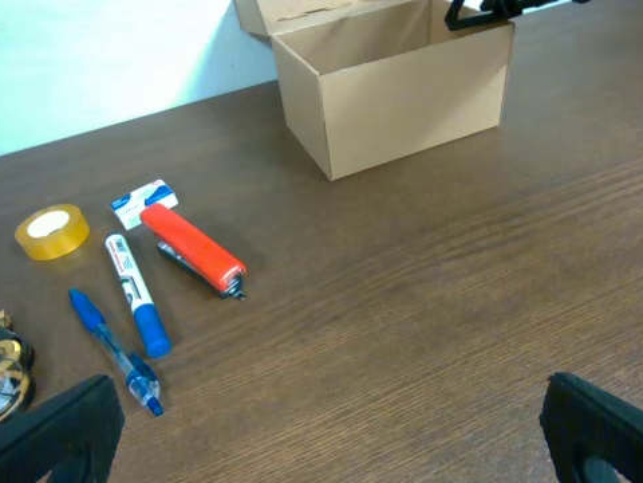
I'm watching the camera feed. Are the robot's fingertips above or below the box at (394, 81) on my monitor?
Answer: below
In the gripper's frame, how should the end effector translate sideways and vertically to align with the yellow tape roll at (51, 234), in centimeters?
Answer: left 24.2, down 8.2
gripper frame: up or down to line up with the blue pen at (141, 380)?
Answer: down
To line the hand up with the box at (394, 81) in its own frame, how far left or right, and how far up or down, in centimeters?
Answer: right 4.9, up 3.3
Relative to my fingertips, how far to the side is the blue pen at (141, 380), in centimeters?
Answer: left 11.8
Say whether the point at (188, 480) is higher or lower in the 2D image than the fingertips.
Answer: lower
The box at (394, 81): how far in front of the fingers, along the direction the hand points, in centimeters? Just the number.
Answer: 32.4
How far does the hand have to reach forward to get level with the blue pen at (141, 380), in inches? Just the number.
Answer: 5.0
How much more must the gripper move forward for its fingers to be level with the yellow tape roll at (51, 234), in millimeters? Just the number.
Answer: 261
